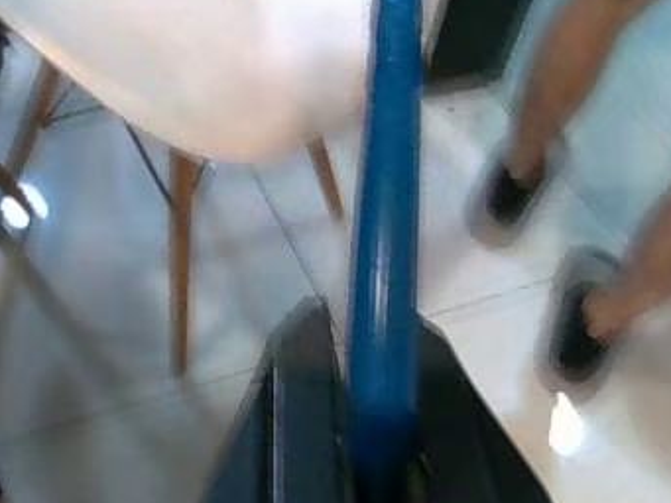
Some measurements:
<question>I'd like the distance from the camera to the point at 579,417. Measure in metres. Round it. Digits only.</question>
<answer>1.07</answer>
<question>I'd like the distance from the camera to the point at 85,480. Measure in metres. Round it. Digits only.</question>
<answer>0.89</answer>
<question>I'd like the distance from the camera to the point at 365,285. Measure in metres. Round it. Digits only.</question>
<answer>0.08</answer>
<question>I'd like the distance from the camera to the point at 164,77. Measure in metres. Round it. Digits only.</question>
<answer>0.71</answer>
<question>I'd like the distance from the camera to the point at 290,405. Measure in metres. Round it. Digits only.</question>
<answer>0.08</answer>
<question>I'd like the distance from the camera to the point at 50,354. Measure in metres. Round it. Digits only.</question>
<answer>0.97</answer>
